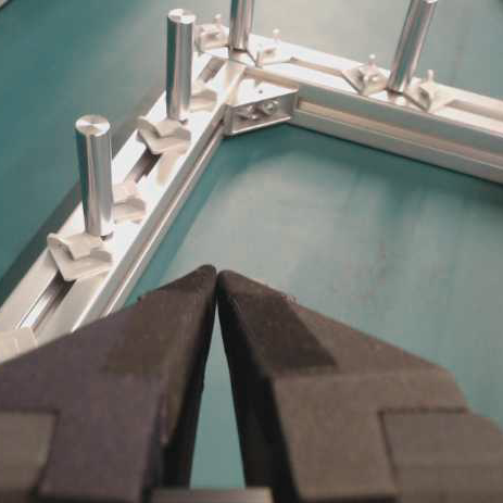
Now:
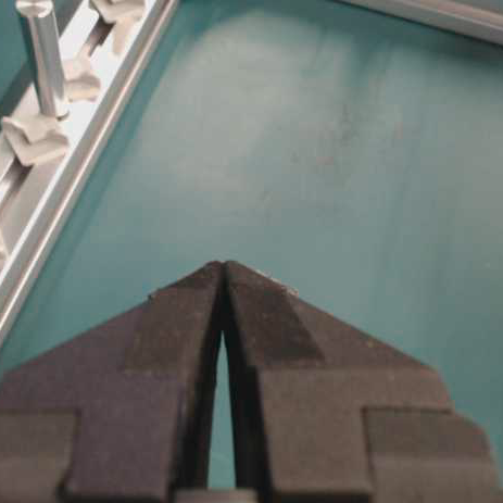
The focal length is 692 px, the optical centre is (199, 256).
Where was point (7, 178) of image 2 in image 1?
[47, 293]
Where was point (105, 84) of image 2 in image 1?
[149, 209]
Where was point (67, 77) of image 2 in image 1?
[115, 199]
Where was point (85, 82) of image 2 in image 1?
[131, 204]
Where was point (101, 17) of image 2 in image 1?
[148, 149]
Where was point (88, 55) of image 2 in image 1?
[135, 182]
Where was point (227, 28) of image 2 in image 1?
[265, 168]
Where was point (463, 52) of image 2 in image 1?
[495, 198]
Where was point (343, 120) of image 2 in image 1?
[380, 256]
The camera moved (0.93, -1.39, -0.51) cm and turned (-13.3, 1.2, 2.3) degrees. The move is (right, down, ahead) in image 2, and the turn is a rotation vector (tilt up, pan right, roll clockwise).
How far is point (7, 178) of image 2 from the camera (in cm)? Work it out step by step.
In image 1: (47, 293)
Lens distortion: small
With the camera's turn undone = (47, 293) rotated by (13.3, -1.2, -2.3) degrees = (28, 137)
Disparity in y = 137 - 178 = -41 px
Pixels from centre = 137 - 256 = -119 px
Depth = (focal length · move down - pixels from centre · move ahead) / disparity = (692 · (-1.39) - (-119) · (-0.51)) / (-41) = (-961.88 - 60.69) / (-41) = -1022.57 / (-41) = 24.9 cm
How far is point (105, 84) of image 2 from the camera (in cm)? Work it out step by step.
In image 1: (149, 209)
Lens distortion: small
With the camera's turn undone = (149, 209) rotated by (13.3, -1.2, -2.3) degrees = (127, 44)
Disparity in y = 44 - 84 = -40 px
Pixels from centre = 44 - 256 = -212 px
Depth = (focal length · move down - pixels from centre · move ahead) / disparity = (692 · (-1.39) - (-212) · (-0.51)) / (-40) = (-961.88 - 108.12) / (-40) = -1070 / (-40) = 26.8 cm
